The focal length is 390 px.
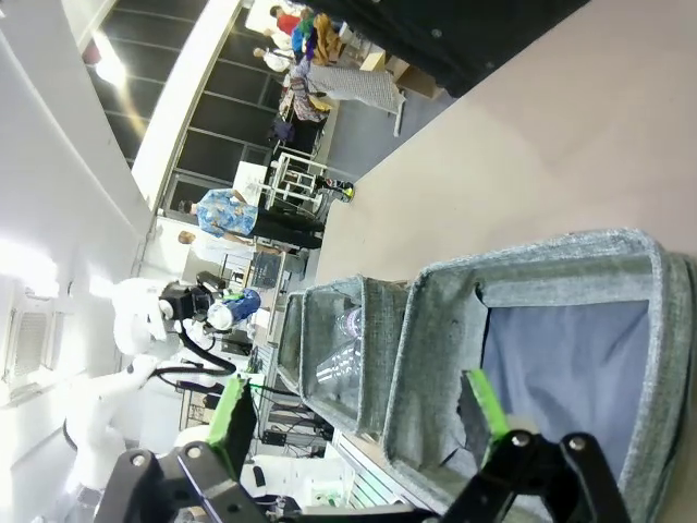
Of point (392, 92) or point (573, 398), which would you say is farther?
point (392, 92)

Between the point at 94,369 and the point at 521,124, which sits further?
the point at 94,369

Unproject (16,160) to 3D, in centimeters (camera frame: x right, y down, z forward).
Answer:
(-207.5, -67.6, 174.7)

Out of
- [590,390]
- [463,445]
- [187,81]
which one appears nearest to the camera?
[590,390]

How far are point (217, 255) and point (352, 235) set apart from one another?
183.92 inches

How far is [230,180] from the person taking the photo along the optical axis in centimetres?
598.6

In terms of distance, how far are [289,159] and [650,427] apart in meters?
5.600

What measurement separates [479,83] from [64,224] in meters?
3.403

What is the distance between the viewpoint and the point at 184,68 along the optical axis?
5.490 m

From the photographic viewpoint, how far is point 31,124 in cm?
178.1

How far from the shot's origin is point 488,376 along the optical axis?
1.288ft

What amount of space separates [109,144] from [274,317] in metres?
2.601

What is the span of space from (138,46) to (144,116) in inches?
50.99

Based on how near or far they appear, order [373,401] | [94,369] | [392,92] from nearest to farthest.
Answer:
[373,401], [392,92], [94,369]

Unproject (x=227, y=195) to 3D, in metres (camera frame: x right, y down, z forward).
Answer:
(-1.485, -0.892, 4.560)

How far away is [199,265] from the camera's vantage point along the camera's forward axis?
5.696 metres

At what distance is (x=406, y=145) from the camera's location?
76.3 cm

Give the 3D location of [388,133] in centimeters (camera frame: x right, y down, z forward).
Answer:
(35.5, -123.9, 343.7)

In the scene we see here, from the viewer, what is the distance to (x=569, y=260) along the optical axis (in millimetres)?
301

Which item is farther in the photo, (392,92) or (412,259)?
(392,92)

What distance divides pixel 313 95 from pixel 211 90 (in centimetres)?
410.7

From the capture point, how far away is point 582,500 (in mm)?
73

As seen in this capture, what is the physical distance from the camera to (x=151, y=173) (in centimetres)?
531.9
